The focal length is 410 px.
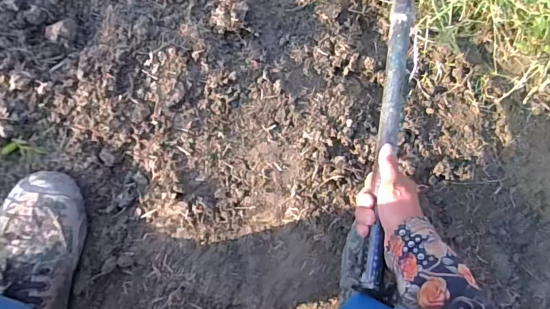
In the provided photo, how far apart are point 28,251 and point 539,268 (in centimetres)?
65.2

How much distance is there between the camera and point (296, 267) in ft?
1.824

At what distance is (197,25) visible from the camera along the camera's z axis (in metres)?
0.557

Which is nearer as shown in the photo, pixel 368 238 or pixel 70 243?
pixel 368 238

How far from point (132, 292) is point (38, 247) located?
0.379 feet

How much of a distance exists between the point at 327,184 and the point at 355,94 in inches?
5.69

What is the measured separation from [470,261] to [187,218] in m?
0.384

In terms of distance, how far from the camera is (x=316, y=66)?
592 mm

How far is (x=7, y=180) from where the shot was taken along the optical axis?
21.47 inches

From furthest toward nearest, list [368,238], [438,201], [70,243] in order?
[438,201]
[70,243]
[368,238]

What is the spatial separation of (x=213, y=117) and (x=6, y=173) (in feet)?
0.781

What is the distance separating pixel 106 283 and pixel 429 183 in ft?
1.451

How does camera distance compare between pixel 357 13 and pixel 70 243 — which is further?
pixel 357 13

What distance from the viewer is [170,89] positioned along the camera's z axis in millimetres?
545

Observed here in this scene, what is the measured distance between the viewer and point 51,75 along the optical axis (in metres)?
0.534

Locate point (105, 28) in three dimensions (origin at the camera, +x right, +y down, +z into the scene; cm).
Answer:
(-20.7, -16.2, 54.9)

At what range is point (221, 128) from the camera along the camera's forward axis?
0.560m

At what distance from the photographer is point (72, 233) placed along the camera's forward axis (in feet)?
1.710

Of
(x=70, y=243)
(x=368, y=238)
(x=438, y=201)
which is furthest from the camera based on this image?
(x=438, y=201)

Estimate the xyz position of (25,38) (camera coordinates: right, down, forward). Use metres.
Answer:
(-0.288, -0.141, 0.535)

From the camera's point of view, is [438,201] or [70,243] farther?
[438,201]

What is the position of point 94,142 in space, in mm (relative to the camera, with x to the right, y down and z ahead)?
(-209, -18, 539)

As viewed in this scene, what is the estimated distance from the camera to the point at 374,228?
1.492 feet
